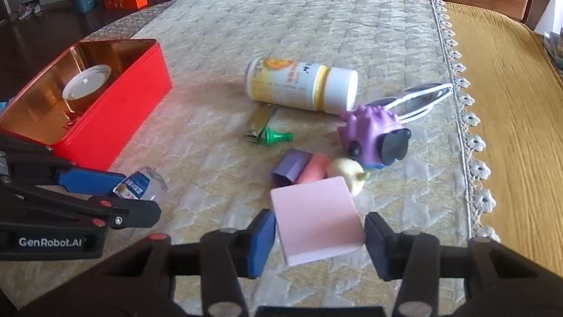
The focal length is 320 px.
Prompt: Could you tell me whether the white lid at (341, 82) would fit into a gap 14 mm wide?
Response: no

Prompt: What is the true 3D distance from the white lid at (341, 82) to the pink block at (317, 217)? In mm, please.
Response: 166 mm

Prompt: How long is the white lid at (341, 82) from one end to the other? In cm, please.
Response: 4.2 cm

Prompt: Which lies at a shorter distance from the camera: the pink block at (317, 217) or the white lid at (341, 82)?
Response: the pink block

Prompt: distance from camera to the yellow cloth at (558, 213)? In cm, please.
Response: 22.4 cm

